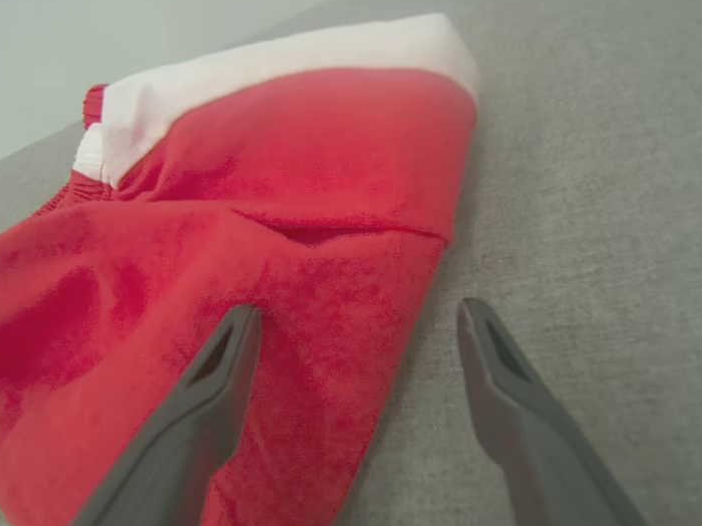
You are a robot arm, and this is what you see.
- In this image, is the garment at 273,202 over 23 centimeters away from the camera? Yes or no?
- No.
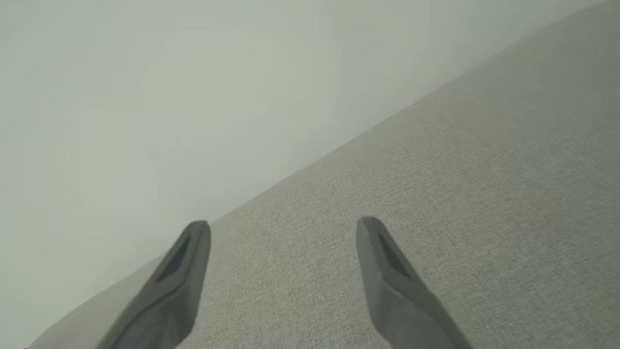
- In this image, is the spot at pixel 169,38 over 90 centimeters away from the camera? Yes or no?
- No.
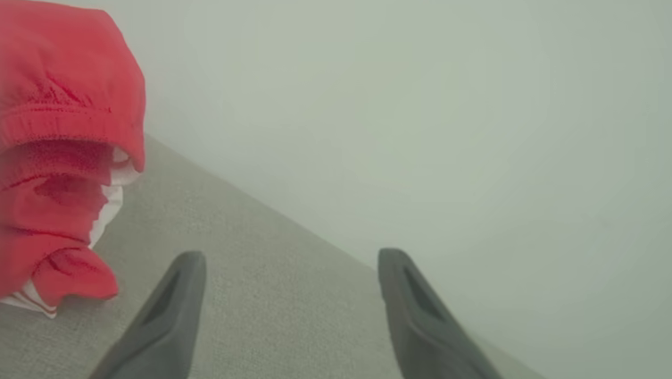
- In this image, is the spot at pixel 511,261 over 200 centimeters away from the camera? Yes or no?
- No.
